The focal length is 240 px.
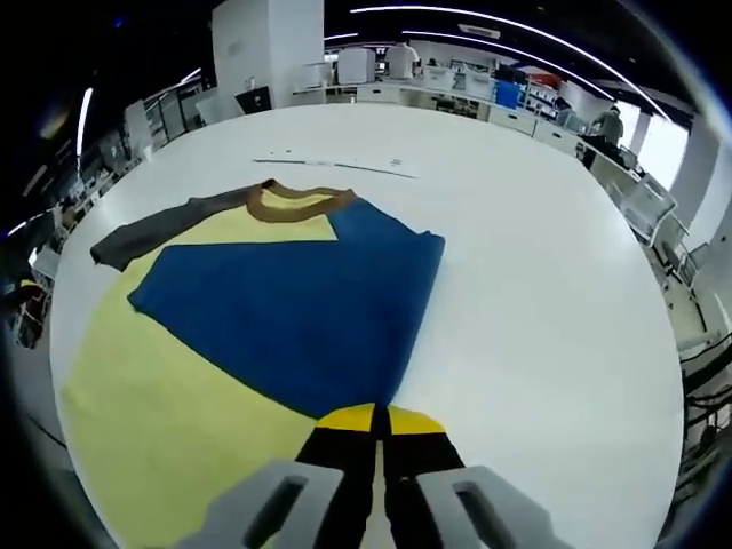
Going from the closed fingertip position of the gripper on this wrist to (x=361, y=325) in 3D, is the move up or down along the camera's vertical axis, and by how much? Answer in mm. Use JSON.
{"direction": "up", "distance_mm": 36}

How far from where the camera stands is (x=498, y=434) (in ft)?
0.35

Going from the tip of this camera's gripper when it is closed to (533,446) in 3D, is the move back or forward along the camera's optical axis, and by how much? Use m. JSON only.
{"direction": "back", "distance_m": 0.028}

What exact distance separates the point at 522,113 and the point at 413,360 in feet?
7.04

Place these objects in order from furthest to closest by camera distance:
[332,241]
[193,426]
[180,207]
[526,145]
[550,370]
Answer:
[526,145]
[180,207]
[332,241]
[550,370]
[193,426]

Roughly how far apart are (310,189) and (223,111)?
1863mm

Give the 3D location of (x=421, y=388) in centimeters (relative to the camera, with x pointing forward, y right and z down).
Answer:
(12.8, 2.5, 5.4)

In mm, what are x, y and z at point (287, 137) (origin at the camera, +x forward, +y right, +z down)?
(427, -199, -342)

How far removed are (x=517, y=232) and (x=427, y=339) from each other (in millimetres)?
164

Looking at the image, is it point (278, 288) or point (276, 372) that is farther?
point (278, 288)

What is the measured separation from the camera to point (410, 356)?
0.443 feet

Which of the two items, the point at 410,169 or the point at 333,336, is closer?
the point at 333,336

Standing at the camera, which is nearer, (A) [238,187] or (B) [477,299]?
(B) [477,299]

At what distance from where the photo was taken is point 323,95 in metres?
2.09

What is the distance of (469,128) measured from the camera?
0.50 metres

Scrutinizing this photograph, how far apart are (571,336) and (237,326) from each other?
24.8 cm

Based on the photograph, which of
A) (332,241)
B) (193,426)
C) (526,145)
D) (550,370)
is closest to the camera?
(193,426)

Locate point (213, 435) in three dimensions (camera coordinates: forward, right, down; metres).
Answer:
(0.102, -0.100, 0.087)

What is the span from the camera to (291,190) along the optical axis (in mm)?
251

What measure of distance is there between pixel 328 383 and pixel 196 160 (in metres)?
0.67

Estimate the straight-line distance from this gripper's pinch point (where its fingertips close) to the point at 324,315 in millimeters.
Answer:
63

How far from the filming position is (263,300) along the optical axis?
15.3 centimetres

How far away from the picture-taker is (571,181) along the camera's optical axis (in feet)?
1.16

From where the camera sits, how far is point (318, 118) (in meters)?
0.54

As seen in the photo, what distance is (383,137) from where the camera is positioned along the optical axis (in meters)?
0.39

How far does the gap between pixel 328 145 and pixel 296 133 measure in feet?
0.54

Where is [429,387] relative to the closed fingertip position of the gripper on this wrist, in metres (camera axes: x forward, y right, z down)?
(0.000, 0.018, -0.001)
